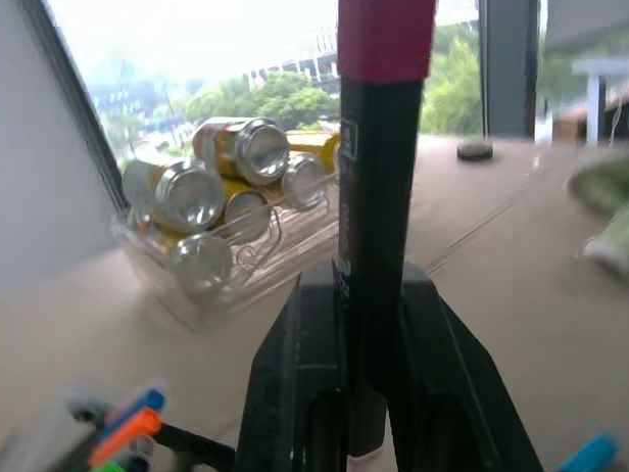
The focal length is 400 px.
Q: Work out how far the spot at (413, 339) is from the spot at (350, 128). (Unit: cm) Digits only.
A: 3.5
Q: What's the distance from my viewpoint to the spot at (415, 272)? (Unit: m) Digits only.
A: 0.079
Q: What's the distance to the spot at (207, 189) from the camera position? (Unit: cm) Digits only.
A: 33.1
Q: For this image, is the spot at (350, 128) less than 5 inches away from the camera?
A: Yes
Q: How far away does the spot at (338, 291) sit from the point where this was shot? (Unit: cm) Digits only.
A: 7.6
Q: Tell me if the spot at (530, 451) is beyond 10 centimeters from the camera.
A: No
